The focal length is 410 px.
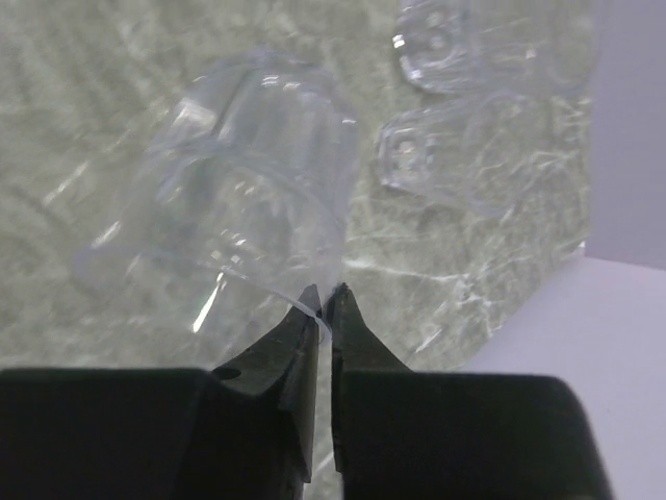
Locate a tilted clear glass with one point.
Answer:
(245, 177)

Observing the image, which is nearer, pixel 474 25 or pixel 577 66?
pixel 474 25

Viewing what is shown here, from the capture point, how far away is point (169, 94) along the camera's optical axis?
0.564 ft

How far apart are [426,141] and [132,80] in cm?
18.3

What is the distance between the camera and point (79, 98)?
15.3 centimetres

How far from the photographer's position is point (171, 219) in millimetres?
180

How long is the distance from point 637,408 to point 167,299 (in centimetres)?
36.4

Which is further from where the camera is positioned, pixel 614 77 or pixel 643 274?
pixel 643 274

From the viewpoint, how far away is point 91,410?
0.032m

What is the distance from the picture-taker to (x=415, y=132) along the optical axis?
27.0cm

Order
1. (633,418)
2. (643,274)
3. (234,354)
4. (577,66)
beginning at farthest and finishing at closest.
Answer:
1. (643,274)
2. (577,66)
3. (633,418)
4. (234,354)

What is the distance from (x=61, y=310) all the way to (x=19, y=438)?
6.27 inches

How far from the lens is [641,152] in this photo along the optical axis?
0.422 meters

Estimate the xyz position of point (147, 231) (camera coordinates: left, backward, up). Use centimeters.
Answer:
(8.4, -17.6, 0.7)

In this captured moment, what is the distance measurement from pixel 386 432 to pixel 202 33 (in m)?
0.190

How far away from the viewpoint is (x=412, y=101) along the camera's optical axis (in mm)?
263

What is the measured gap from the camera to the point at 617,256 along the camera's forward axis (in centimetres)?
49.2

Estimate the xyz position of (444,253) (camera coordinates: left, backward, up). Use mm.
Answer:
(-81, -318, -5)
